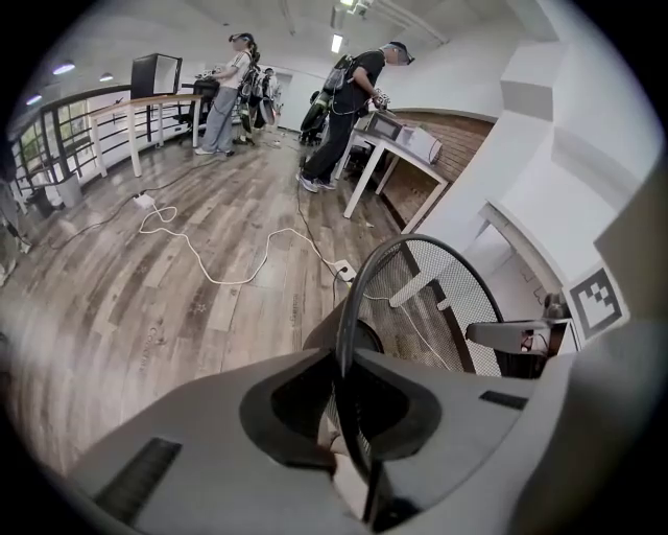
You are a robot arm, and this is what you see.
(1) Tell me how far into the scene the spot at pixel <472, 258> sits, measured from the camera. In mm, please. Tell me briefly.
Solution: Looking through the camera, the spot at pixel <472, 258> is about 925 millimetres away.
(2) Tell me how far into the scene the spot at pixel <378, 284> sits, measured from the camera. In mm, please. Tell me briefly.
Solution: Looking through the camera, the spot at pixel <378, 284> is about 1025 millimetres away.
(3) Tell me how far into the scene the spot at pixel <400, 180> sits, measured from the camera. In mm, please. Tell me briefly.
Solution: Looking through the camera, the spot at pixel <400, 180> is about 1911 millimetres away.
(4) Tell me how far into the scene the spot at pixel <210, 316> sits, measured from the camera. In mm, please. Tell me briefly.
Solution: Looking through the camera, the spot at pixel <210, 316> is about 535 millimetres away.
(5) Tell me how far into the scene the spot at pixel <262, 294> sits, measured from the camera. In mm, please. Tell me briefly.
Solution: Looking through the camera, the spot at pixel <262, 294> is about 692 millimetres away.
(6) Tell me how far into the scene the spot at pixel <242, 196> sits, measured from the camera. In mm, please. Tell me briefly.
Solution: Looking through the camera, the spot at pixel <242, 196> is about 1105 millimetres away.
